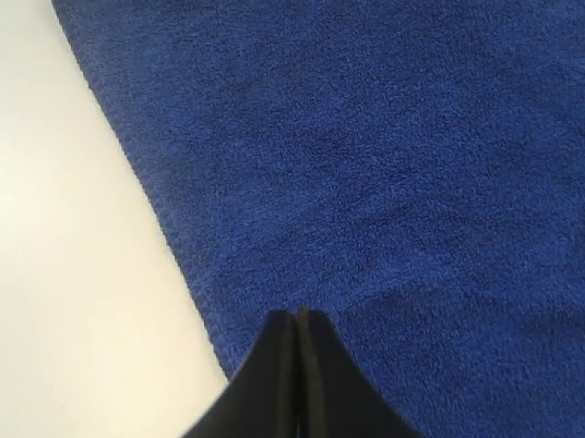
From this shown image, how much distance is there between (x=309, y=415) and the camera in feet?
0.26

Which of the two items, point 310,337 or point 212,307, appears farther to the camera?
point 212,307

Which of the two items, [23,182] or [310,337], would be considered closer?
[310,337]

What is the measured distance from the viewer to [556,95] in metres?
0.24

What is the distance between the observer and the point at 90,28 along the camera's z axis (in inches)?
9.69

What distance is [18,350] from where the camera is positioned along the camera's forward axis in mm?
205

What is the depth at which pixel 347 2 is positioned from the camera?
249 millimetres

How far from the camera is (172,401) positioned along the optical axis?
20.0cm

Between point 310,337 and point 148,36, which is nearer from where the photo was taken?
point 310,337

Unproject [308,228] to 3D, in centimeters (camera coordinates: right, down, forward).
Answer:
(0.6, 0.4, 20.8)

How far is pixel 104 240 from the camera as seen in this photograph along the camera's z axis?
216mm

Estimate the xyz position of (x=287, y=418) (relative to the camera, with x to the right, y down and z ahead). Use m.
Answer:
(-0.001, 0.029, 0.079)

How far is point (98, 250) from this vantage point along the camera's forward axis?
0.704ft

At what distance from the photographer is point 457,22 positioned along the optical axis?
0.25 meters

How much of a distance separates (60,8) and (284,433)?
240 mm

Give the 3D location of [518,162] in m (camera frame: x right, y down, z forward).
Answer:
(0.094, -0.023, 0.224)

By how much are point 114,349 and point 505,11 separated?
0.736ft

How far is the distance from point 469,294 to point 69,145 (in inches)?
6.81

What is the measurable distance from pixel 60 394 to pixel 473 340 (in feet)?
0.50

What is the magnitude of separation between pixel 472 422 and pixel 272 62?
16.4cm

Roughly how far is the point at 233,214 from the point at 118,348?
0.217ft
